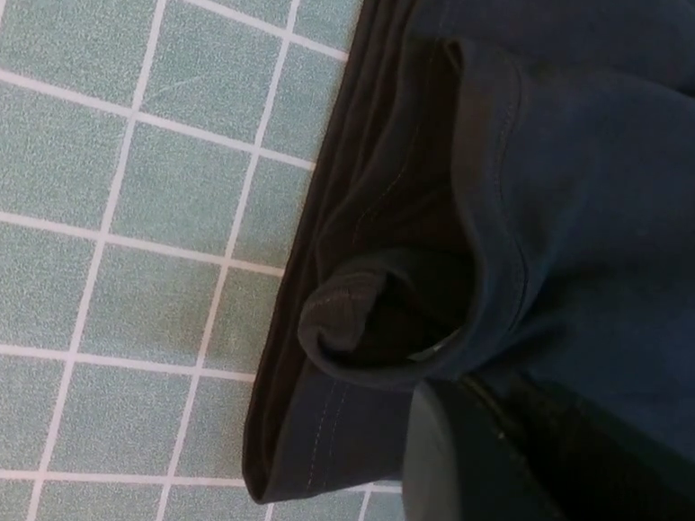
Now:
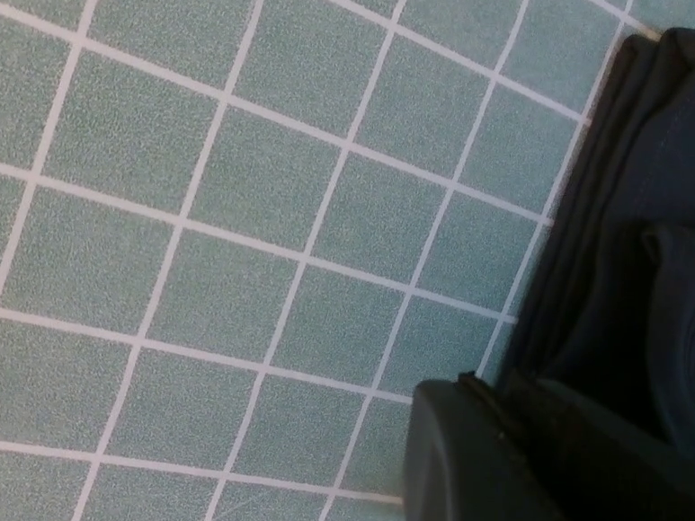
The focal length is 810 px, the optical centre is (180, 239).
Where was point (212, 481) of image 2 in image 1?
out of view
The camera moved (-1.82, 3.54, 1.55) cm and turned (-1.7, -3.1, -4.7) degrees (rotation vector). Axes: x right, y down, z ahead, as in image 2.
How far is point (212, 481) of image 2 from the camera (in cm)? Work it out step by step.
Same point in image 1: out of view, so can't triangulate
Depth by eye ≈ 27.5 cm
